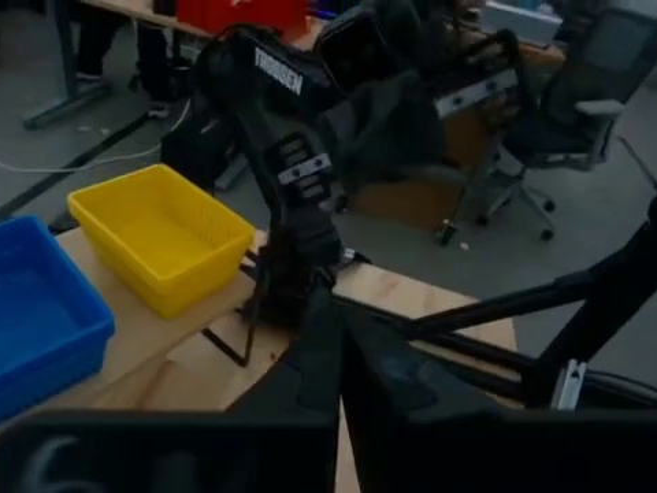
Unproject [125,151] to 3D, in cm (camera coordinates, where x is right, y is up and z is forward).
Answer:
(-115.4, 53.9, 244.6)

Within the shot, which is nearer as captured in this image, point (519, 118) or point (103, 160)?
point (519, 118)

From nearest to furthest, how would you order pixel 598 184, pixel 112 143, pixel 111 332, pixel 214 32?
pixel 111 332 → pixel 214 32 → pixel 112 143 → pixel 598 184

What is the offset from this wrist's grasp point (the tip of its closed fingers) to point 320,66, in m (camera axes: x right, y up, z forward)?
(-0.009, 0.144, 0.195)

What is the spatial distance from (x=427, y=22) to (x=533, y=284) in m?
2.252

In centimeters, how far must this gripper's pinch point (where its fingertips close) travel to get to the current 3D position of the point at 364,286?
62.8

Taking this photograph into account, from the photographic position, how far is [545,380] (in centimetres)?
58.6

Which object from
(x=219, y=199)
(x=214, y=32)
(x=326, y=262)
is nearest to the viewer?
(x=326, y=262)

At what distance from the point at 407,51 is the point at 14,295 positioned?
1.239ft

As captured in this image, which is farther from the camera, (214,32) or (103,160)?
(103,160)

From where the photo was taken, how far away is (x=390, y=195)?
2395mm

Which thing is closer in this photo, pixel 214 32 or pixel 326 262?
pixel 326 262

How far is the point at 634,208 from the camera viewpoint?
128.16 inches

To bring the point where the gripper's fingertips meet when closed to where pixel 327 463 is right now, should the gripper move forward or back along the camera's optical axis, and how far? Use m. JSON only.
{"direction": "back", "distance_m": 0.075}

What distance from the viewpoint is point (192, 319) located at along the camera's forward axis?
1.375 feet

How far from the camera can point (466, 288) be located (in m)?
2.175

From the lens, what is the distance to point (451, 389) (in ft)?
0.215

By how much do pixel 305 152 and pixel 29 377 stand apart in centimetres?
25.2

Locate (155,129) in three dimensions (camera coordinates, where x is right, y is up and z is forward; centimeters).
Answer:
(-107.9, 72.8, 270.0)

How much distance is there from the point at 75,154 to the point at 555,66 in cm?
234.8

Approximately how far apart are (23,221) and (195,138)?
205.7 centimetres

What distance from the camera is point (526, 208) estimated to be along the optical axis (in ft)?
9.544

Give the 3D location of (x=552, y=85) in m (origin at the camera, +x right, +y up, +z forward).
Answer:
(1.240, 0.894, 2.532)

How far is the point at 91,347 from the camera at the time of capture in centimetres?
32.1

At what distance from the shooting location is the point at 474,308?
55.7 cm

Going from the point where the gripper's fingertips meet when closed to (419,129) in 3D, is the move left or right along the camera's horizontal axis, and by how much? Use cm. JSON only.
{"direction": "right", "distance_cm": 5.2}

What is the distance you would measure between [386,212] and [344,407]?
2404 mm
